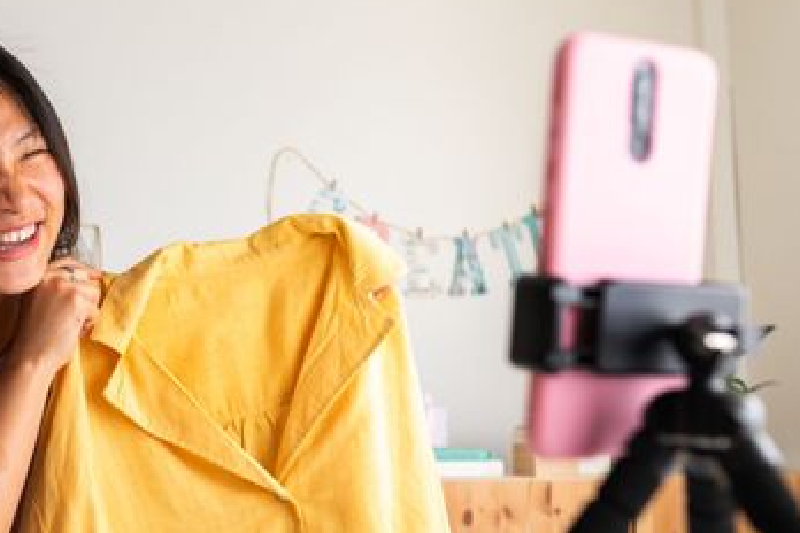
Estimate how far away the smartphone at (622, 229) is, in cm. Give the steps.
Opposite edges: (638, 39), (606, 456)
True size across the view ≈ 12.8 cm
Size in pixels = sqrt((638 - 606)^2 + (456 - 39)^2) = 418 px
Focal length ≈ 1300 px
Depth = focal length * true size / size in pixels = 1300 * 12.8 / 418 = 39.8 cm
